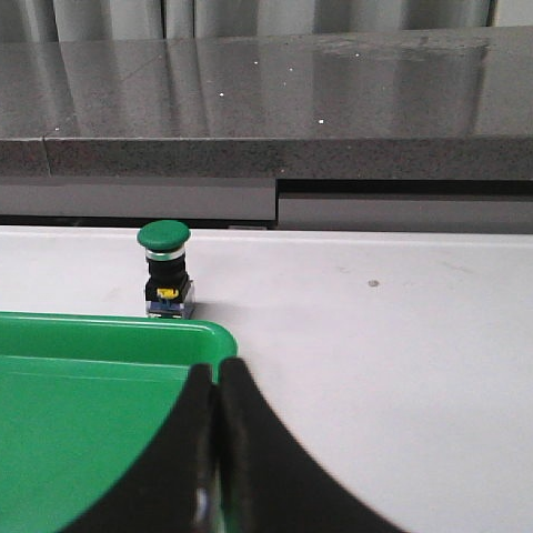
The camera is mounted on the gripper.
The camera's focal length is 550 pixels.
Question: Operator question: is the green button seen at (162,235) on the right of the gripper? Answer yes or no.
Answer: No.

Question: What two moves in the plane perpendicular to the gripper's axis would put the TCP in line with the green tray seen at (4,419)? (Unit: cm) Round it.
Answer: 13 centimeters left; 15 centimeters down.

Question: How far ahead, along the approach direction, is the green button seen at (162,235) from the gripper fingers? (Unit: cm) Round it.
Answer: 27 centimeters.

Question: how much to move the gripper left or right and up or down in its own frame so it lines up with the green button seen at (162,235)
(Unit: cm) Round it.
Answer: 4 centimeters left; 5 centimeters down.

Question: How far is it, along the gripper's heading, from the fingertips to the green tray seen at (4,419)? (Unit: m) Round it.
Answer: 0.19 meters.

